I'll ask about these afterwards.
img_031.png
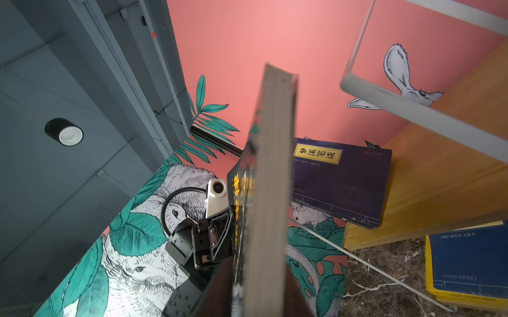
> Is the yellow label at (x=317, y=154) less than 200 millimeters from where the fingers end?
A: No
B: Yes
A
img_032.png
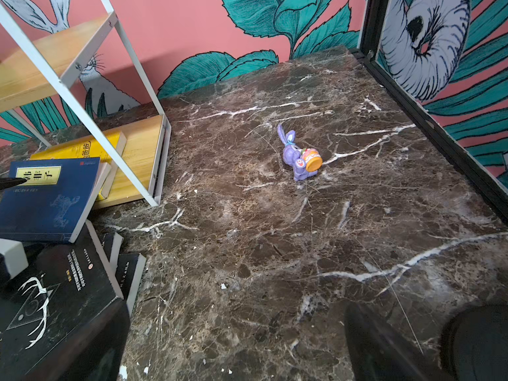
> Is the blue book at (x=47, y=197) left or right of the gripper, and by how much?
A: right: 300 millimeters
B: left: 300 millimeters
B
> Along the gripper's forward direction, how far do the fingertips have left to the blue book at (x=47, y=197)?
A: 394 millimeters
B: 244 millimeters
B
